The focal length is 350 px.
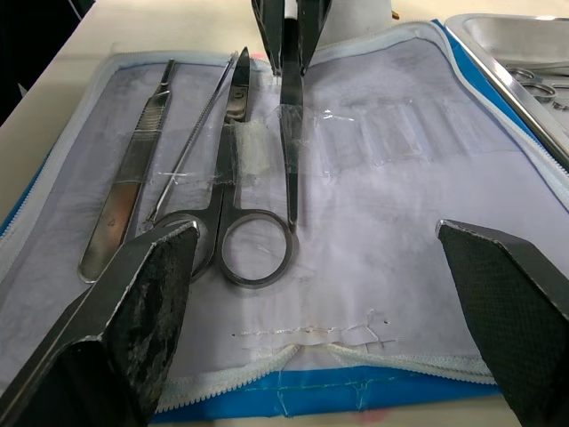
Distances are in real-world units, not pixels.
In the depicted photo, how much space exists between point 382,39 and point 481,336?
143mm

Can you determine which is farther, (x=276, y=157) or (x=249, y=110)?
(x=249, y=110)

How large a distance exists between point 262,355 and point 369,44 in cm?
14.9

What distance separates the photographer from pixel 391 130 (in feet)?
0.42

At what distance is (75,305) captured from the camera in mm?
60

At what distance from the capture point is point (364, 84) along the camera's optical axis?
14.9cm

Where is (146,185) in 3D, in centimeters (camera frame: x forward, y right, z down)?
(11.3, -4.5, -0.8)

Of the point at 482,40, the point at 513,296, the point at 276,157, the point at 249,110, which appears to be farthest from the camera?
the point at 482,40

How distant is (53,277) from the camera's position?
88 mm

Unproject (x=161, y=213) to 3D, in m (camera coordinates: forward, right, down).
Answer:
(0.105, -0.037, 0.001)

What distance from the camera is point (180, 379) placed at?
0.243 ft

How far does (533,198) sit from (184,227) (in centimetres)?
10.2

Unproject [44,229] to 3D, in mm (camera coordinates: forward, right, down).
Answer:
(98, -68, 6)

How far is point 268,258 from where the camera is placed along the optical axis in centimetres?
9.4

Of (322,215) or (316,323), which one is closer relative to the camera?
(316,323)

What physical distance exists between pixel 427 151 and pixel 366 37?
3.13 inches

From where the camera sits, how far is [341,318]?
0.08m

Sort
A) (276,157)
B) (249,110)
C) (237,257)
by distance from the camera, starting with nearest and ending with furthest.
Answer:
(237,257)
(276,157)
(249,110)

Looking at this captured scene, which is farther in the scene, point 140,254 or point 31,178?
point 31,178

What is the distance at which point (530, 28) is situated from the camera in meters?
0.19

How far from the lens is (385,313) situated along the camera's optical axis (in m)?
0.08

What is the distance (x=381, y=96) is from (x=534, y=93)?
0.07m

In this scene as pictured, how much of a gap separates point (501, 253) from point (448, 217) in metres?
0.03
